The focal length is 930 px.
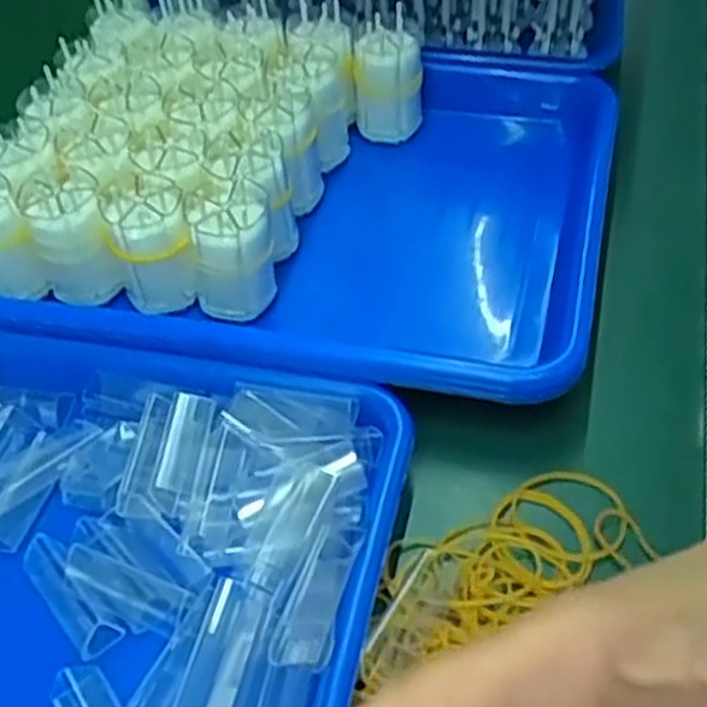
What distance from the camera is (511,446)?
1.432ft

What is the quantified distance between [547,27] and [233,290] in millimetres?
306

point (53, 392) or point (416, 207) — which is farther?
point (416, 207)

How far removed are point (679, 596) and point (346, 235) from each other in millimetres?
390

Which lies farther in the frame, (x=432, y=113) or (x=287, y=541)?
(x=432, y=113)

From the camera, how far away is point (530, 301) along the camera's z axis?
482mm

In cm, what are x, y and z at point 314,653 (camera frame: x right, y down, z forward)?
(-1.4, 11.0, 34.1)

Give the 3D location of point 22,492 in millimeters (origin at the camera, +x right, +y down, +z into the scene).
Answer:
(-147, 62, 416)

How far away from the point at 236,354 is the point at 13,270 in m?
0.135

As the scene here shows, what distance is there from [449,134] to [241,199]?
19.3 cm

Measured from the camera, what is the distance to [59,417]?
1.458 ft

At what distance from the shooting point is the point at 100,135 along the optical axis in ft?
1.598

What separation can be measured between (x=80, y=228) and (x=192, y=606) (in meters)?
0.193

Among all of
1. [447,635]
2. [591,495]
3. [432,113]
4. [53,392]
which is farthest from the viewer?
[432,113]

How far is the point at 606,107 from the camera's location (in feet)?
1.807

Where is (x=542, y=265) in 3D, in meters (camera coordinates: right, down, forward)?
(0.101, -0.047, 0.499)

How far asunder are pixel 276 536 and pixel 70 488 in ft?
0.343

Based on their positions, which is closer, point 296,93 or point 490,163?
point 296,93

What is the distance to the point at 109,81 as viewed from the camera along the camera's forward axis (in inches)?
20.45

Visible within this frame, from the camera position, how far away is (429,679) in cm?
19.3

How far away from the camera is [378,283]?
1.883ft

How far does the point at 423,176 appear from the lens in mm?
585

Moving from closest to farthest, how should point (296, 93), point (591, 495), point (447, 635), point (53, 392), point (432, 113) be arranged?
1. point (447, 635)
2. point (591, 495)
3. point (53, 392)
4. point (296, 93)
5. point (432, 113)
